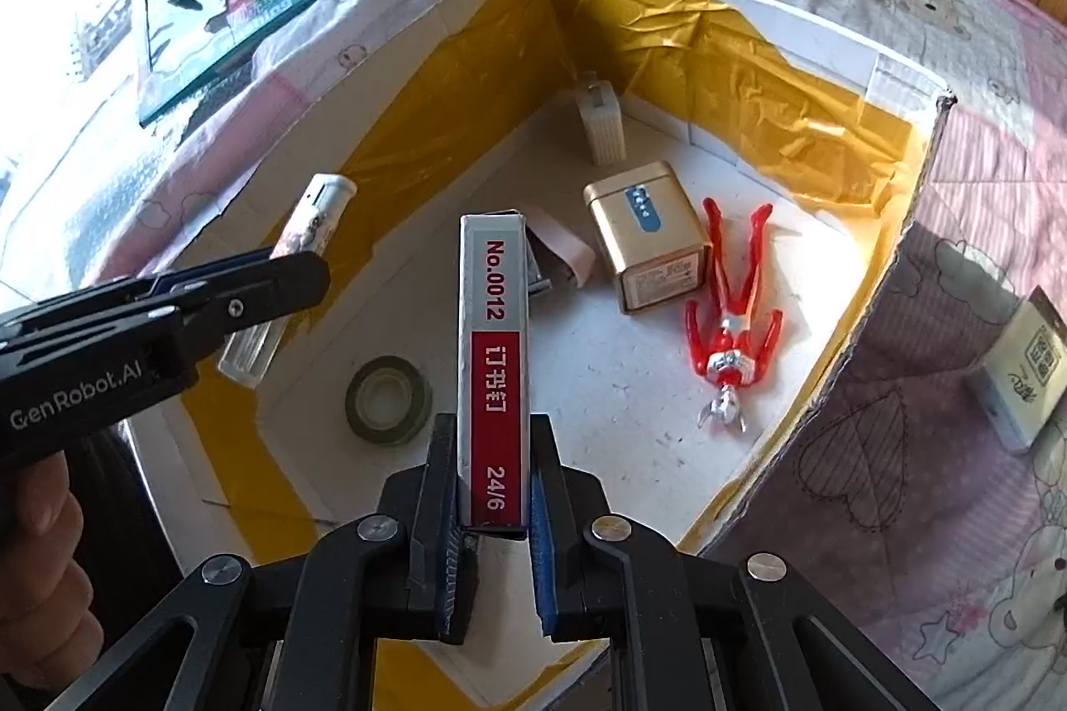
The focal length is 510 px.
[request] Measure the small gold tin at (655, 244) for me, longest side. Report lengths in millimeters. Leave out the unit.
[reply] 63
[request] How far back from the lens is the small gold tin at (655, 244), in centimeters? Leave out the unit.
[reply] 21.1
